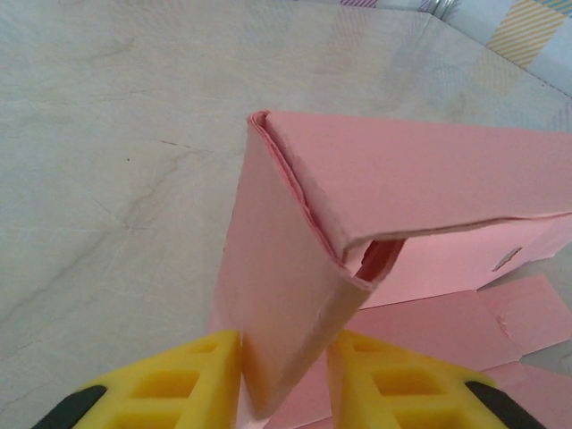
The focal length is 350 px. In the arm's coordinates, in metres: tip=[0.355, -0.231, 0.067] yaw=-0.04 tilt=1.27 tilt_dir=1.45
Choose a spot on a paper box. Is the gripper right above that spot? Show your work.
Paper box: at (368, 212)
Spot straight below the gripper: (283, 348)
Gap right in the picture: about 0.000 m
Gap up in the picture: about -0.001 m
Picture right, in the arm's axes = (cos(yaw), sin(yaw)) = (cos(-0.04), sin(-0.04)) = (0.999, -0.040)
Picture up, in the arm's axes = (-sin(yaw), cos(yaw)) = (0.040, 0.999)
Move = gap right * picture right + gap up * picture up = 0.000 * (0.999, -0.040) + (-0.001) * (0.040, 0.999) = (0.000, -0.001) m
New position = tip + move = (0.355, -0.231) + (0.000, -0.001) = (0.355, -0.232) m
Length of the move = sqrt(0.000^2 + (-0.001)^2) = 0.001 m
Lined up (within 0.02 m)? 0.001 < 0.02, so yes
